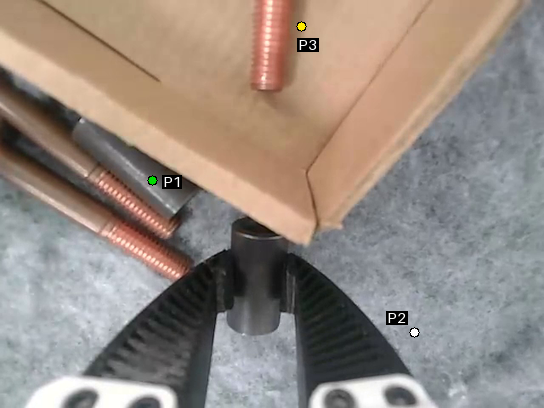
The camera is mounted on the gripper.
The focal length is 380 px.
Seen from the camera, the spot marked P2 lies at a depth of 0.145 m.
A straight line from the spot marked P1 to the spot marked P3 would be 0.061 m long.
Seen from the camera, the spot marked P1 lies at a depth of 0.111 m.
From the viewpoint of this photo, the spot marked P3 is 0.109 m away.
